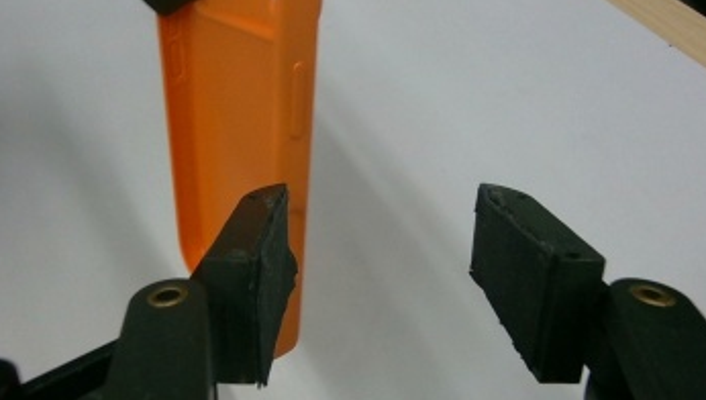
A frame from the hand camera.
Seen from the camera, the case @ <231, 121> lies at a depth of 15 centimetres.
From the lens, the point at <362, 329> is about 22 centimetres away.
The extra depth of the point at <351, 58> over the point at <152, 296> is 26 centimetres.
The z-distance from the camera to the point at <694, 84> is 33 centimetres.
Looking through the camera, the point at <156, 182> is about 26 centimetres away.
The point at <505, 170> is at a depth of 28 centimetres.
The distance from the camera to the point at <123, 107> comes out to 29 centimetres.
